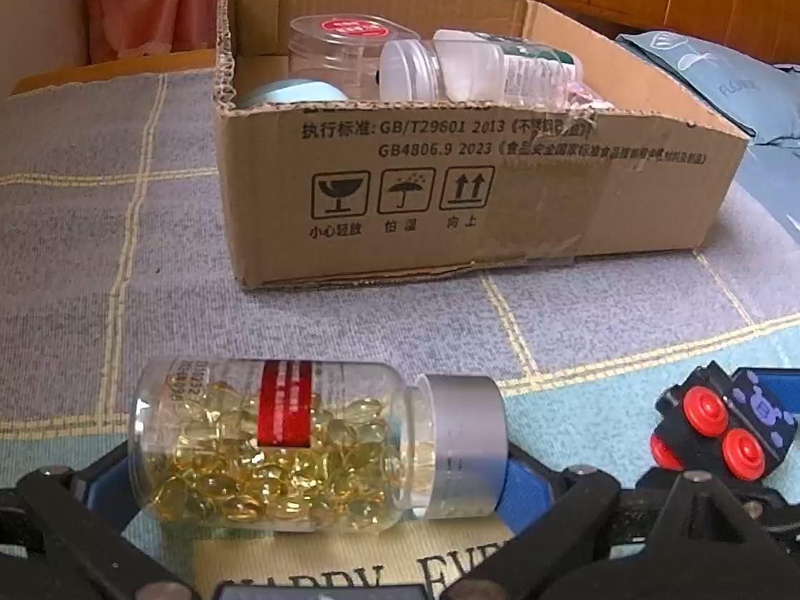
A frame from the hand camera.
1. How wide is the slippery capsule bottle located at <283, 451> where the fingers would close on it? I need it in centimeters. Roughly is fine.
4
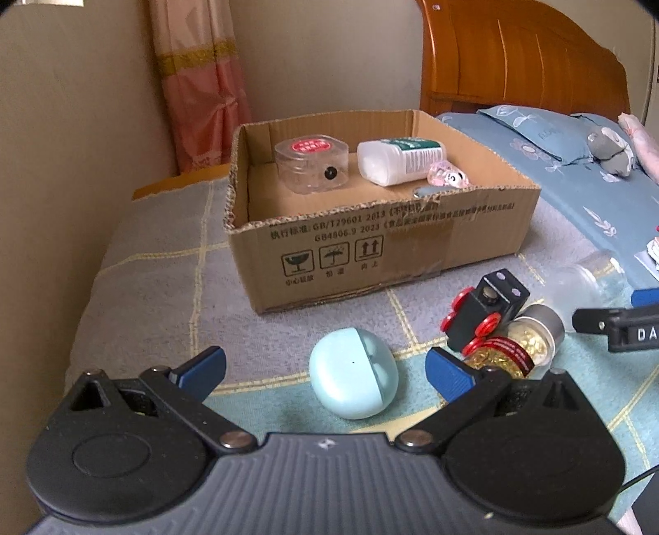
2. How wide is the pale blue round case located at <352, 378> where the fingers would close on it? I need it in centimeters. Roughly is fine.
5
